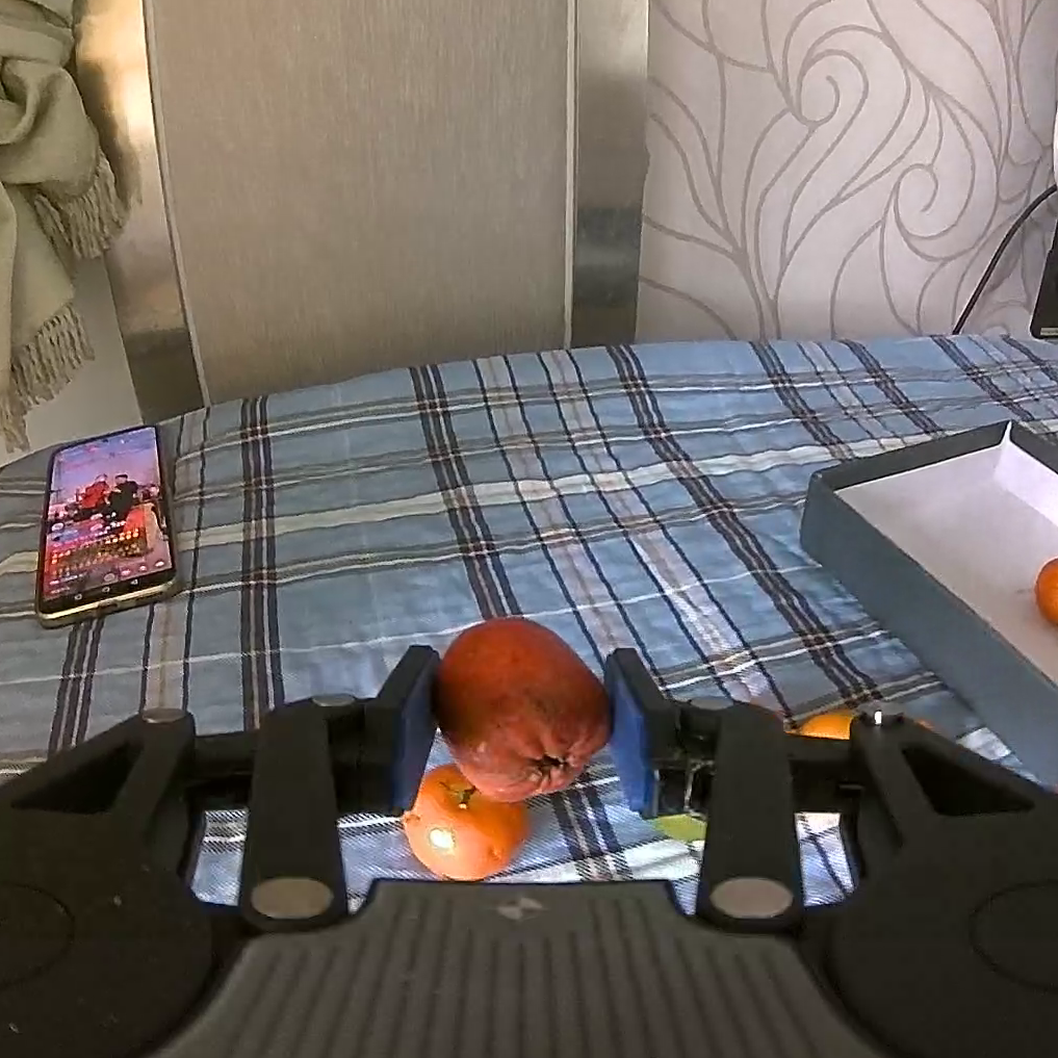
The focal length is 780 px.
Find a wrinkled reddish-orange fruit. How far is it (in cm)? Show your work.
Position in the image: (522, 707)
Edges: (455, 642), (576, 776)
Apparent size = √((576 - 455)² + (776 - 642)²) = 181 px
Actual size ≈ 3.3 cm
Distance from the camera = focal length · actual size / apparent size = 780 · 3.3 / 181 = 14.2 cm
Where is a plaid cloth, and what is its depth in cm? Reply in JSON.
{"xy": [620, 496], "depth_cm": 41.0}
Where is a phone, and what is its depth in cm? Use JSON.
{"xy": [106, 534], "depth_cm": 36.9}
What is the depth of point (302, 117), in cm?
46.9
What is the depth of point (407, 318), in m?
0.57
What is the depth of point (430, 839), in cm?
22.1
